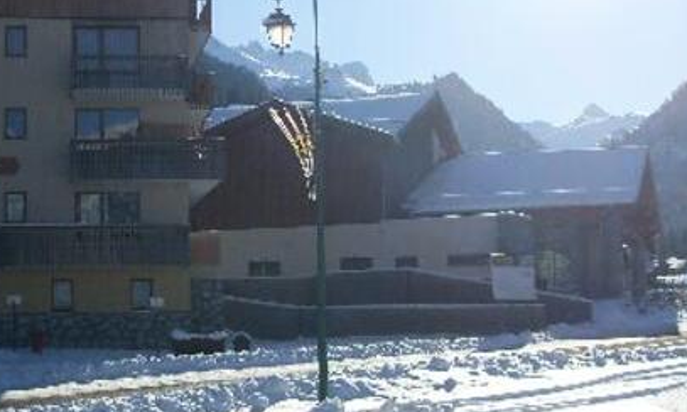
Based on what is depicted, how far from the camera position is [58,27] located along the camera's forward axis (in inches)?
1658

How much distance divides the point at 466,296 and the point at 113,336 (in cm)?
1352

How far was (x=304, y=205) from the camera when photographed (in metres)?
54.9

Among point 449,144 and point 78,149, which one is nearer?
point 78,149

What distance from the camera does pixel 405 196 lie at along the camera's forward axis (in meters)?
63.1

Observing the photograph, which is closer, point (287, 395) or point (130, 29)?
point (287, 395)

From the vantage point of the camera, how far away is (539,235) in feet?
197

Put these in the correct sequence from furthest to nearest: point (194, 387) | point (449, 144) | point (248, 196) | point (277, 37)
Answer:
point (449, 144), point (248, 196), point (194, 387), point (277, 37)

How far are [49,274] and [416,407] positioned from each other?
29.2 metres

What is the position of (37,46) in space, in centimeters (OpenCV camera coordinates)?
(-1024, -534, 4191)

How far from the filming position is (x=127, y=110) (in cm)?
4240

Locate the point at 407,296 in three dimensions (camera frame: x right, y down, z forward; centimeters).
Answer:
(241, 339, 4697)

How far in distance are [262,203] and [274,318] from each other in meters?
13.2

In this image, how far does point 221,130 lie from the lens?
185 feet

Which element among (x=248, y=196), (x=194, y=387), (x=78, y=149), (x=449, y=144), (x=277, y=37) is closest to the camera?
(x=277, y=37)

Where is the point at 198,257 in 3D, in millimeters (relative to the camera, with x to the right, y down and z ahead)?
(-5140, 1823, 44181)

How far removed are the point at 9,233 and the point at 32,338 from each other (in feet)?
11.6

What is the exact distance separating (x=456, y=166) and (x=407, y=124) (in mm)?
4909

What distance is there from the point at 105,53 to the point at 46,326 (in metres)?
9.37

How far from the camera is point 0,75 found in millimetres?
41741

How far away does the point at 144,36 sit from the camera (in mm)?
42404

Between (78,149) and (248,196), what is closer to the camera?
(78,149)

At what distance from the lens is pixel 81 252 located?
40795 mm
